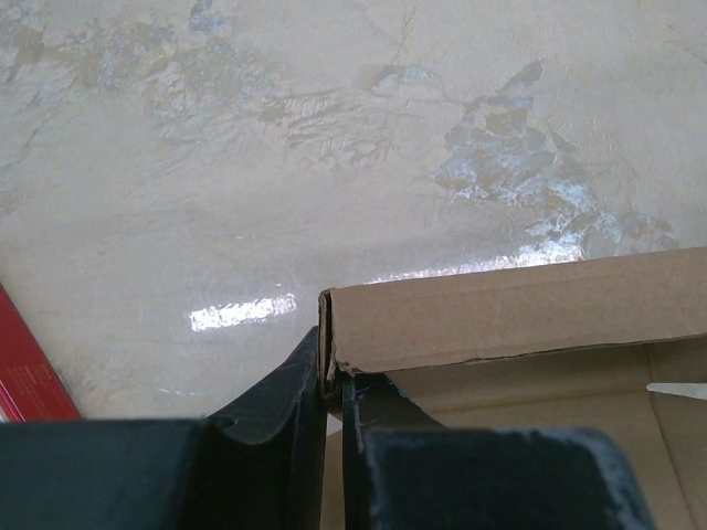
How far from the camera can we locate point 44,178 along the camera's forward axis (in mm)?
292

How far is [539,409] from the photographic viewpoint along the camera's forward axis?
17.6 cm

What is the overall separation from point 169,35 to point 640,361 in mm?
357

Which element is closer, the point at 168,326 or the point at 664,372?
the point at 664,372

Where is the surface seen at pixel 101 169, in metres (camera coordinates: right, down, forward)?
(-0.178, -0.068, 0.292)

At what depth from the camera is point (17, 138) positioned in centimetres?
29.8

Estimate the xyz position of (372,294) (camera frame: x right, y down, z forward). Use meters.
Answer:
(0.003, 0.006, 0.105)

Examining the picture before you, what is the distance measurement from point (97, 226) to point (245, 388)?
147mm

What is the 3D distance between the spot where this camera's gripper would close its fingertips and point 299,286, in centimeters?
12.9

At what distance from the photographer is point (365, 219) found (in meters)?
0.280

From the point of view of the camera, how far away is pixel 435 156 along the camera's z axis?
11.30 inches

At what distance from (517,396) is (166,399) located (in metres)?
0.204

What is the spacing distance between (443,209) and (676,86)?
185 mm

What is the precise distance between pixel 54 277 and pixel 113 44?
173 millimetres

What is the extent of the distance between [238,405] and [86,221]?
0.263 metres

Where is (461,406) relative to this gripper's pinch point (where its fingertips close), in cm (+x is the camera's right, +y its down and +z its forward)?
(4.9, 3.2, 2.7)

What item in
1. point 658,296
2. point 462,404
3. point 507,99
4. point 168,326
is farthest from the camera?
point 507,99

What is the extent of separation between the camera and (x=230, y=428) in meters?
0.069

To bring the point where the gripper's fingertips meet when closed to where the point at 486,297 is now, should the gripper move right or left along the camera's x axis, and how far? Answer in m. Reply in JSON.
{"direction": "right", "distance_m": 0.038}

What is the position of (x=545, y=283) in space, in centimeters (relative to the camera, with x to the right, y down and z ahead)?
(4.5, 0.4, 10.4)

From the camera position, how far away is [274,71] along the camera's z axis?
302 millimetres

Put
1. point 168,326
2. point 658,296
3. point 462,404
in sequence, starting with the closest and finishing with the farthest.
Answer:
point 658,296 < point 462,404 < point 168,326

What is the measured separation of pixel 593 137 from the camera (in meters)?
0.287

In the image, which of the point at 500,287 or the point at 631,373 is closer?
the point at 500,287

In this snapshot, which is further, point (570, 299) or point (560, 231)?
point (560, 231)

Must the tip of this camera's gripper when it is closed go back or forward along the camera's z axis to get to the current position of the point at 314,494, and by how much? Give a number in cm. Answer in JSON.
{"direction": "back", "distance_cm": 5.0}

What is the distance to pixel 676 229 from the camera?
27.4 centimetres
